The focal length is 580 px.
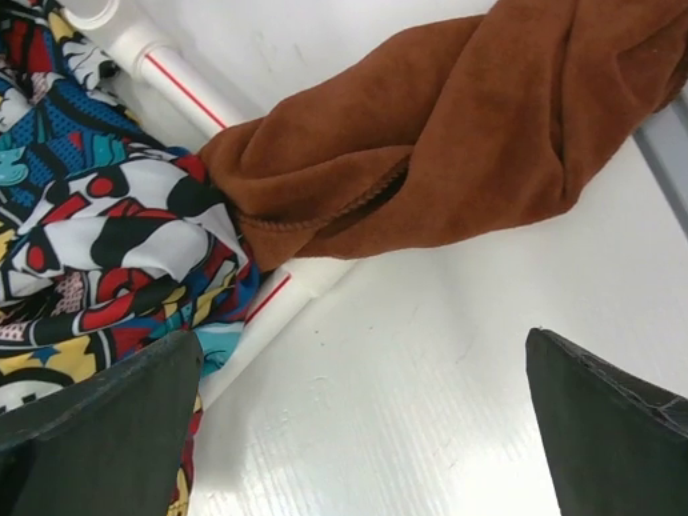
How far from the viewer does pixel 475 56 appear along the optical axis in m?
0.304

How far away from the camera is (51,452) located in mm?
81

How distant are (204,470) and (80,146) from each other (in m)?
0.189

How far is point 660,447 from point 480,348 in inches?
8.93

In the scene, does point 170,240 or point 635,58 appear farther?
point 635,58

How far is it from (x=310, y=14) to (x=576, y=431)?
0.316 m

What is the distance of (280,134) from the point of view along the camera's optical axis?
0.300 meters

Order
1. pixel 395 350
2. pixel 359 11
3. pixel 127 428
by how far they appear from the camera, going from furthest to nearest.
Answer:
pixel 359 11 → pixel 395 350 → pixel 127 428

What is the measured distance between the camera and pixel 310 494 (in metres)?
0.305

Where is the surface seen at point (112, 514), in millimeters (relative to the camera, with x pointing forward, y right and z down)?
(99, -40, 44)

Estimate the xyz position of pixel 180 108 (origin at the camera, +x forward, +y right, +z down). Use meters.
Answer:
(0.344, -0.095, -0.087)

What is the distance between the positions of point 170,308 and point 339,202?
9.6 cm

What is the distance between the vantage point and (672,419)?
85mm

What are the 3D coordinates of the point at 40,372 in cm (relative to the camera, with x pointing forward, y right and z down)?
(30.6, -15.9, 6.0)

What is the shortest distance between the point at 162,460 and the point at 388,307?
0.669 feet

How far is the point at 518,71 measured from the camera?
0.979 ft

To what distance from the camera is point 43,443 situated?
3.13 inches

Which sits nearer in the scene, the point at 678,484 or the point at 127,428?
the point at 678,484

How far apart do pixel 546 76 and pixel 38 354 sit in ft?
0.984

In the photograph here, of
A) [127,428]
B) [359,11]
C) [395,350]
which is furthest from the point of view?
[359,11]

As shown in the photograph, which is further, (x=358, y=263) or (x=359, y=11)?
(x=359, y=11)

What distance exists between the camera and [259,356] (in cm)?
32.4

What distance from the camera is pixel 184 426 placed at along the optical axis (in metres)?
0.140
